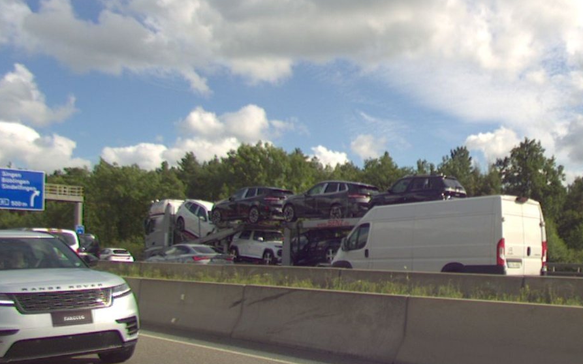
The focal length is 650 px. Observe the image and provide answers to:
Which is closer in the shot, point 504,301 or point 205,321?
point 504,301

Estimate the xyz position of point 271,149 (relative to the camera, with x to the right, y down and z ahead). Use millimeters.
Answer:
(-1830, -3252, 69443)

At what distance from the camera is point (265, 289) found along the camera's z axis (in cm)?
998

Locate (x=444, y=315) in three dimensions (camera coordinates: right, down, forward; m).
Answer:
(1.74, 1.48, 7.21)

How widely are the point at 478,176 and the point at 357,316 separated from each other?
3701 cm

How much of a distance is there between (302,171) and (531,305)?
6089cm

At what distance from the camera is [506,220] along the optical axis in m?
14.1

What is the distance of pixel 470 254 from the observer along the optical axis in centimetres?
1465

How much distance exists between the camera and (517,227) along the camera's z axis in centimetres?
1434

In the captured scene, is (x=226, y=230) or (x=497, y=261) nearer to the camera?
(x=497, y=261)

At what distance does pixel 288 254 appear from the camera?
85.6ft

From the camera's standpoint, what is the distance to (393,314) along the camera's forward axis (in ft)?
25.4

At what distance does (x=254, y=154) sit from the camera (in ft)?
221

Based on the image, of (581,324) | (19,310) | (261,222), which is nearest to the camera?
(581,324)

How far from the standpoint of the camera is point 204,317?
1111 centimetres

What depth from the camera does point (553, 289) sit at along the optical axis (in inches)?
293

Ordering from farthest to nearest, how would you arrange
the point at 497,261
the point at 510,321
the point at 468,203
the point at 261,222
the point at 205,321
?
1. the point at 261,222
2. the point at 468,203
3. the point at 497,261
4. the point at 205,321
5. the point at 510,321

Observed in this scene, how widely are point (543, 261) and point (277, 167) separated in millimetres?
51202

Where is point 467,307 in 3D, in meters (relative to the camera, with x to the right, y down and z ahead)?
(1.94, 1.35, 6.94)

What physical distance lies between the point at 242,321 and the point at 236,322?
0.13 m

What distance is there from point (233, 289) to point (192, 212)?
22812 mm

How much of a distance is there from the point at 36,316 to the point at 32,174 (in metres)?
74.1
